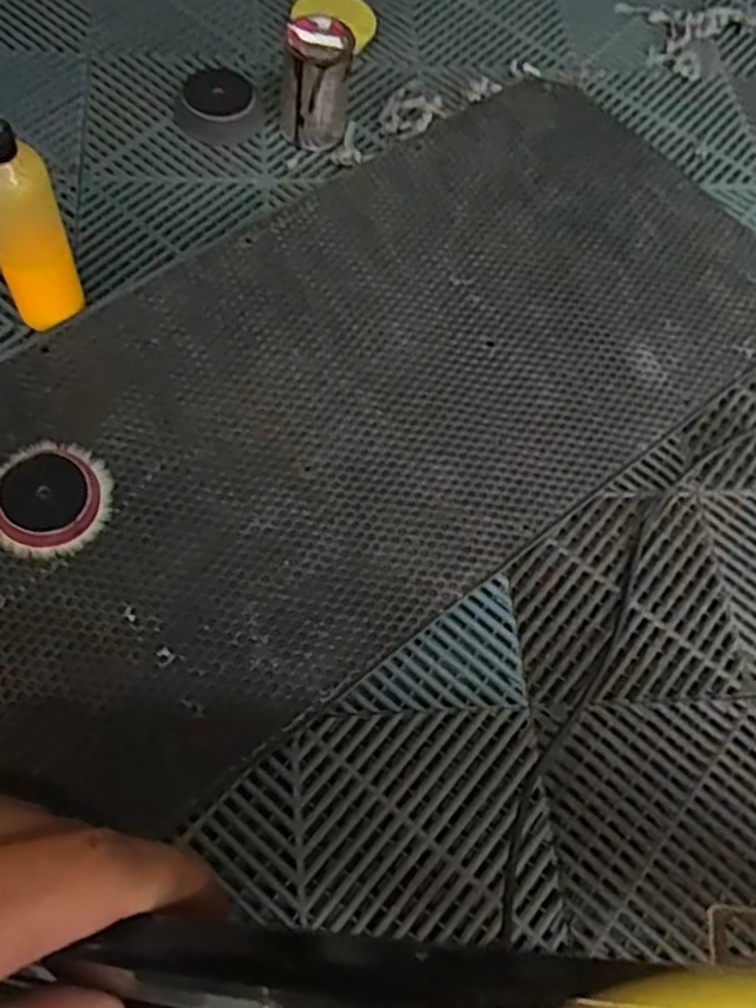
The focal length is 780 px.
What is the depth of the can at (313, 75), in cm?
86.5
